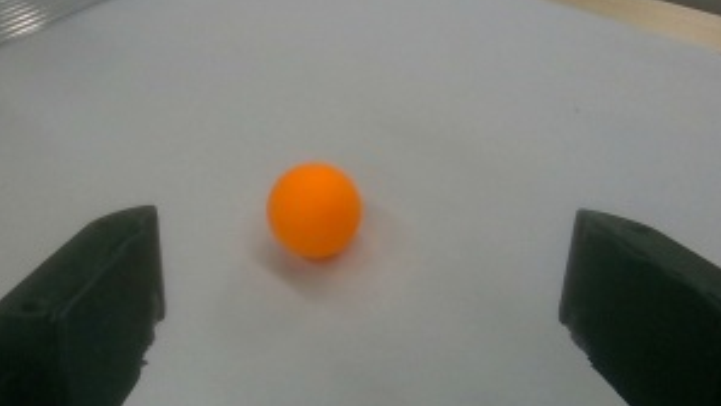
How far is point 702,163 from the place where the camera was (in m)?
0.28

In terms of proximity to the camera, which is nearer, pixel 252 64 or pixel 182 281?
pixel 182 281

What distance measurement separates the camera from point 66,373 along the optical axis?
61mm

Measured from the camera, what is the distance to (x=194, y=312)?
0.21 meters

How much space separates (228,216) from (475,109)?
0.514 feet

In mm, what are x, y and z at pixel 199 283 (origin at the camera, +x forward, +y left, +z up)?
(224, 70, -35)

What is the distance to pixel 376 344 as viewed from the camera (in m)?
0.21

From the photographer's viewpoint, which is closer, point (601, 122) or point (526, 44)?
point (601, 122)

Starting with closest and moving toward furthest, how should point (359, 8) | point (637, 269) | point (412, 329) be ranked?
point (637, 269) → point (412, 329) → point (359, 8)

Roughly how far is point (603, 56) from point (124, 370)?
1.179 ft

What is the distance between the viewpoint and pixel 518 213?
0.845 feet

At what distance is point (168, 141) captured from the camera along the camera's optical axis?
0.29 m

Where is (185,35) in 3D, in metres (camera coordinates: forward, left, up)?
(0.369, 0.127, 0.122)

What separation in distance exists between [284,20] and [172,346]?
0.874 feet

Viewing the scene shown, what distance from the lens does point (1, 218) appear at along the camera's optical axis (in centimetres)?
24.5

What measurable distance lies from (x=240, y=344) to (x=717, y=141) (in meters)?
0.27

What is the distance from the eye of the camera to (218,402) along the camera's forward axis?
0.19 m

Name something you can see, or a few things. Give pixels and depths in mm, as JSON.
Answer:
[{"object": "ball", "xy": [318, 209], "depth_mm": 213}]
